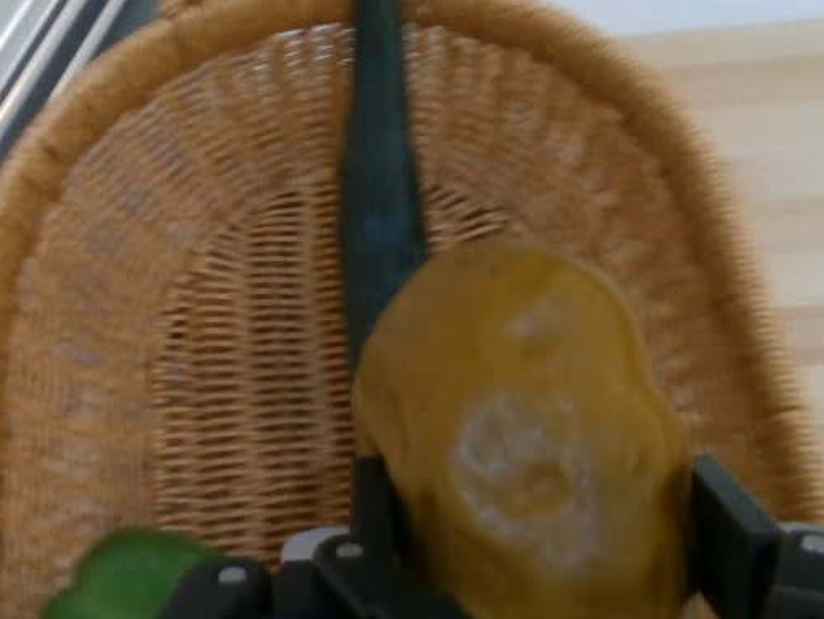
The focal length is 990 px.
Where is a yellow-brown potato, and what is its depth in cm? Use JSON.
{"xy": [508, 399], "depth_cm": 15.6}
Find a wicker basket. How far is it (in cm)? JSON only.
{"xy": [155, 375], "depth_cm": 39.3}
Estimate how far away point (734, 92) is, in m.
0.43
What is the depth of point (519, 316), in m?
0.17
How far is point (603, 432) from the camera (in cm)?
15.6
